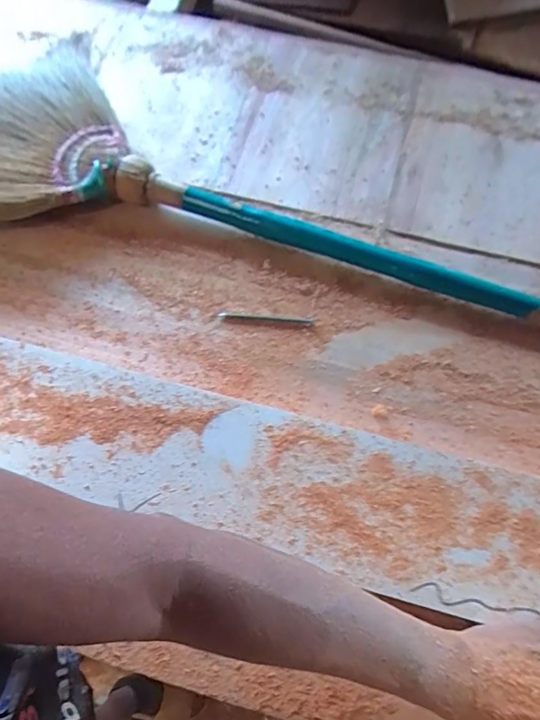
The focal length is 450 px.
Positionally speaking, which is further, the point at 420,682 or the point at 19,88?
the point at 19,88

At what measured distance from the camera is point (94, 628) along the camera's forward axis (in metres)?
0.211

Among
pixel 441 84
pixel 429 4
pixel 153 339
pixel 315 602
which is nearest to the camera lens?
pixel 315 602

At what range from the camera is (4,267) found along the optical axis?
0.501m

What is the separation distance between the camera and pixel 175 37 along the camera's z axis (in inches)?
26.92

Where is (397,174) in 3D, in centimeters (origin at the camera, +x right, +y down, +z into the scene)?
(15.2, -21.8, 59.1)

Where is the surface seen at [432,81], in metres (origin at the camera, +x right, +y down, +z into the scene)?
(0.213, -0.361, 0.666)

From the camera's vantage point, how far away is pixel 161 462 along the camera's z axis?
39.3 centimetres

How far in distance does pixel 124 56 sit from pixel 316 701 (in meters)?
0.806

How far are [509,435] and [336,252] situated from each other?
10.31 inches

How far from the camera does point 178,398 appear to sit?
1.381 ft

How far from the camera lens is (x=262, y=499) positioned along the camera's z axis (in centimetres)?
38.2

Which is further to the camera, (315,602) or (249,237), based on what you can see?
(249,237)

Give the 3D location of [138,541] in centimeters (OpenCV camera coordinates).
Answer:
(-7.3, 10.1, 23.2)

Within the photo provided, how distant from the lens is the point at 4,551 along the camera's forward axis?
18.4 cm

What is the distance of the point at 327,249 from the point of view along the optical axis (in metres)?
0.522

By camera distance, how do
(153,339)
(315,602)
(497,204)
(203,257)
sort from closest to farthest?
(315,602)
(153,339)
(203,257)
(497,204)

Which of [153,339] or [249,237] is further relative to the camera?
[249,237]

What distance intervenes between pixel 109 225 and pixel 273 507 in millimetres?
371

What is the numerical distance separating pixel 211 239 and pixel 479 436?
0.353 metres

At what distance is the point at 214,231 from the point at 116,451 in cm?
27.4

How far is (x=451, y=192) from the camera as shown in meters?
0.580

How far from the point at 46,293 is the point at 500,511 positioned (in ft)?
1.637
